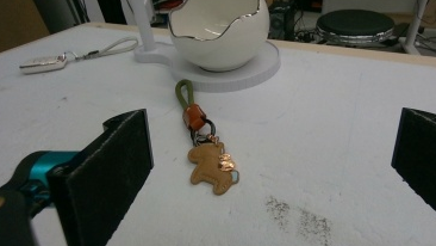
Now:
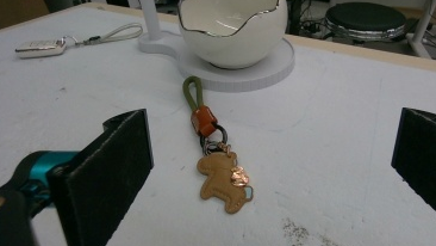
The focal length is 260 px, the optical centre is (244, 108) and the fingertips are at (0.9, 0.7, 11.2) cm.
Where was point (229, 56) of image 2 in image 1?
[216, 59]
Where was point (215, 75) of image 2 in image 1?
[204, 78]
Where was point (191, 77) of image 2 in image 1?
[182, 80]
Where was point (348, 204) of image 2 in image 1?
[326, 181]
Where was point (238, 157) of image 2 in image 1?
[226, 146]
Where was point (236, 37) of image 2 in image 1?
[221, 40]
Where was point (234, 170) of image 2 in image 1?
[221, 157]
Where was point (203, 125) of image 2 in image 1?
[193, 120]
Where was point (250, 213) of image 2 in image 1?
[236, 193]
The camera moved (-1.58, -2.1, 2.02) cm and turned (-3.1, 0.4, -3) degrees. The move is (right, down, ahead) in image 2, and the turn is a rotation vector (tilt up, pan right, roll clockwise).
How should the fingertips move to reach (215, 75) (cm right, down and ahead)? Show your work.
Match in image 1: (204, 78)
Lens distortion: small
With the camera's turn undone = (204, 78) rotated by (3.1, -0.4, 3) degrees = (204, 61)
Shift in y = 61 - 75 = -14 px
Pixels from centre = 61 - 108 = -47 px
Depth = (focal length * move down - pixels from centre * move ahead) / shift = (260 * (-2.1) - (-47) * 2.02) / (-14) = (-546 - (-94.94)) / (-14) = -451.06 / (-14) = 32.2 cm
Right of the camera = (x - centre x) * depth / focal length = (215 - 244) * 32.2 / 260 = -3.6 cm
Down from the camera = (y - centre y) * depth / focal length = (75 - 108) * 32.2 / 260 = -4.1 cm
Offset = (right, down, depth) - fingertips = (-3.6, -4.1, 32.2) - (0.9, 0.7, 11.2) = (-4.5, -4.8, 21.0) cm
Between the fingers? no
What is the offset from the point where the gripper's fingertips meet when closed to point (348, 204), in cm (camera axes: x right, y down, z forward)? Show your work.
Match in image 1: (326, 181)
Lens distortion: small
With the camera's turn undone = (326, 181) rotated by (3.1, -0.4, 3) degrees = (319, 170)
Shift in y = 170 - 204 = -34 px
Pixels from centre = 170 - 108 = 62 px
Depth = (focal length * move down - pixels from centre * move ahead) / shift = (260 * (-2.1) - 62 * 2.02) / (-34) = (-546 - 125.24) / (-34) = -671.24 / (-34) = 19.7 cm
Right of the camera: about 8.0 cm
Down from the camera: about 7.4 cm
Offset = (right, down, depth) - fingertips = (8.0, 7.4, 19.7) - (0.9, 0.7, 11.2) = (7.1, 6.7, 8.5) cm
Between the fingers? no
